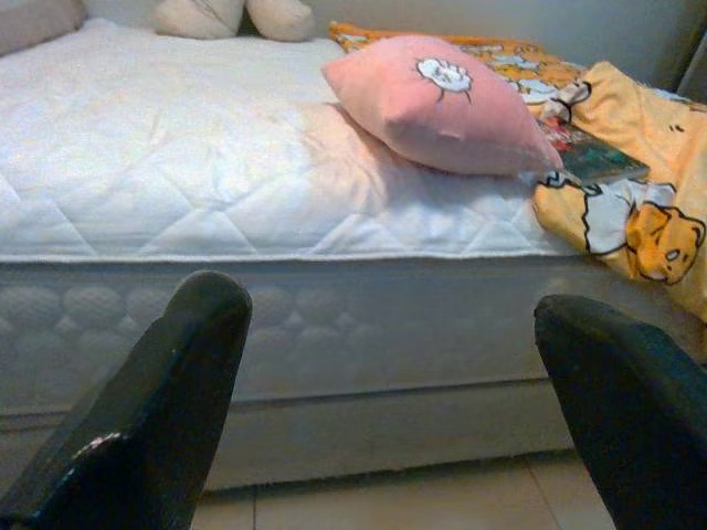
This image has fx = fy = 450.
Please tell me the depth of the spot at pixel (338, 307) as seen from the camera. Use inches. 22.2
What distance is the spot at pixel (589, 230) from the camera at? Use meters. 0.581
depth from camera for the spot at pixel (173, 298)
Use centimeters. 8.6
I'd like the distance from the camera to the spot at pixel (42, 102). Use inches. 27.0
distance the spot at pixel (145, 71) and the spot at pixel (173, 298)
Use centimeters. 98.7
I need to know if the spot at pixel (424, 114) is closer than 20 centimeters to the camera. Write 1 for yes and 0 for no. 0
